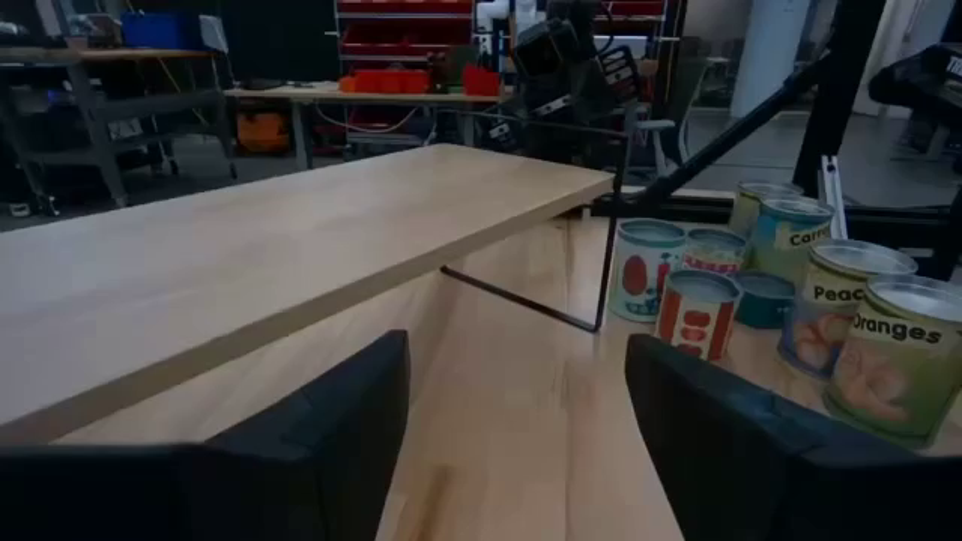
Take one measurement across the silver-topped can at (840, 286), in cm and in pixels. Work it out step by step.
Actual span ≈ 11.2 cm
Edges: (783, 357), (874, 245)
Span in pixels = √((874 - 783)² + (357 - 245)²) = 144 px
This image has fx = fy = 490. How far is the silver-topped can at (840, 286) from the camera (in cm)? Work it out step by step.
Distance from the camera = focal length × actual span / span in pixels = 490 × 11.2 / 144 = 38.1 cm
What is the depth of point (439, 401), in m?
0.36
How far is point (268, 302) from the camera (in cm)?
19.5
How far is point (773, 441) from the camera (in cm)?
6.3
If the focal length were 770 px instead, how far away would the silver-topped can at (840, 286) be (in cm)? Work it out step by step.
Distance from the camera = focal length × actual span / span in pixels = 770 × 11.2 / 144 = 59.9 cm
